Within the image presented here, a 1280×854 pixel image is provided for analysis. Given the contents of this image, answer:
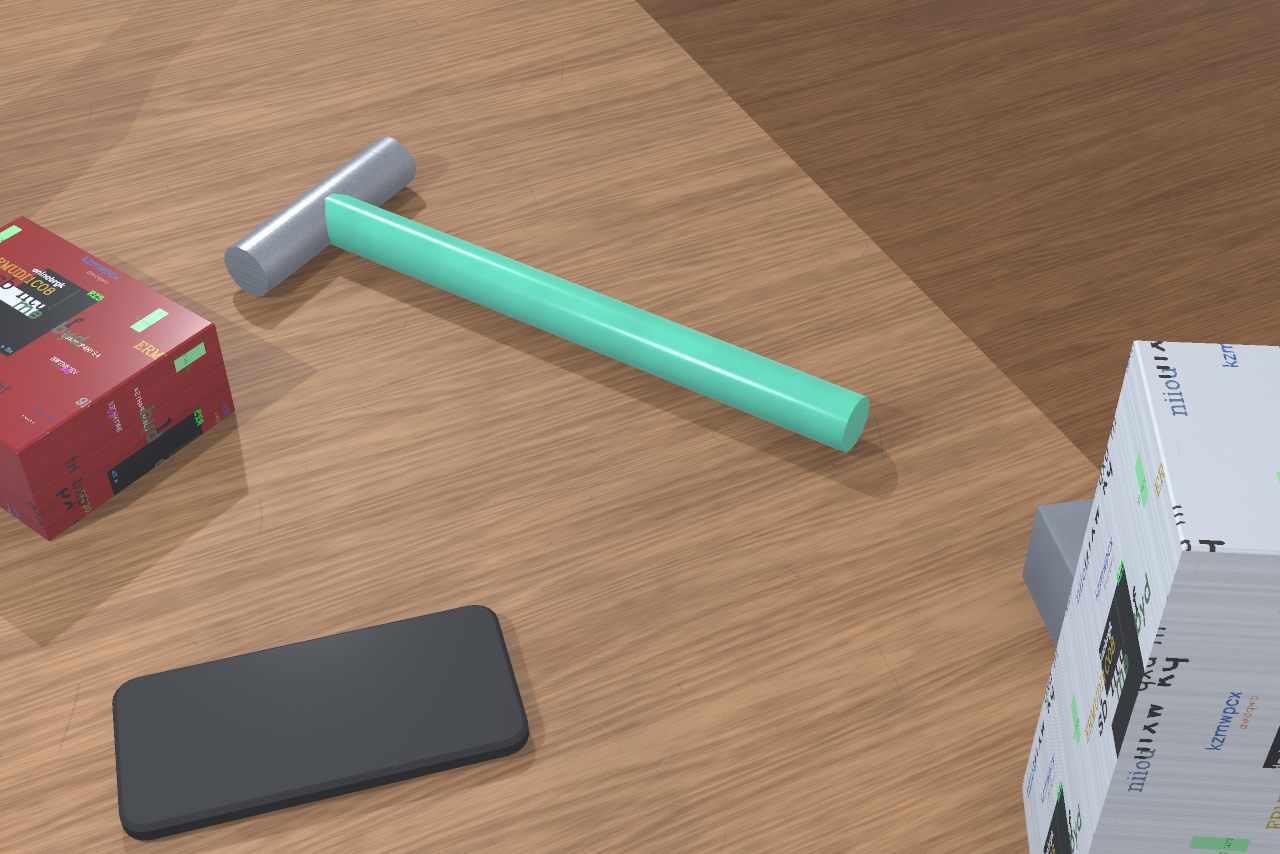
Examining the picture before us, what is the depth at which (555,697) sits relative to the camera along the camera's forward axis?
595 millimetres

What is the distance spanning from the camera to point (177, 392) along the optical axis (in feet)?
2.221

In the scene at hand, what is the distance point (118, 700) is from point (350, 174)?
311 millimetres

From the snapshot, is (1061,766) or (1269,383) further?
(1061,766)

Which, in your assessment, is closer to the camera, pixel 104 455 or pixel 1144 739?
pixel 1144 739

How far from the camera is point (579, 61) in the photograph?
929 millimetres

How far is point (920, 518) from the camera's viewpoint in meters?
0.660

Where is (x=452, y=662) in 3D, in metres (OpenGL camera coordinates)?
(-0.068, -0.086, -0.597)

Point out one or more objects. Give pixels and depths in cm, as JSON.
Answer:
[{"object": "hammer", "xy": [531, 297], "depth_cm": 73.4}, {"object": "phone", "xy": [313, 721], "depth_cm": 57.8}]

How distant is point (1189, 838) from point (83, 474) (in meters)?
0.434

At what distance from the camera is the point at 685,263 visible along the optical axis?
0.788 metres

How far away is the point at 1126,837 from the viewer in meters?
0.451

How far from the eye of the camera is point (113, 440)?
0.659m

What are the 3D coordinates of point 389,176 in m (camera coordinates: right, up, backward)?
(-0.124, 0.124, -0.812)

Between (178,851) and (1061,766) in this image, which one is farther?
(178,851)

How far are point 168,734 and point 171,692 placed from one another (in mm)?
19

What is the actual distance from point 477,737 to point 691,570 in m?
0.115

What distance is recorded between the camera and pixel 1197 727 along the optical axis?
41.7cm
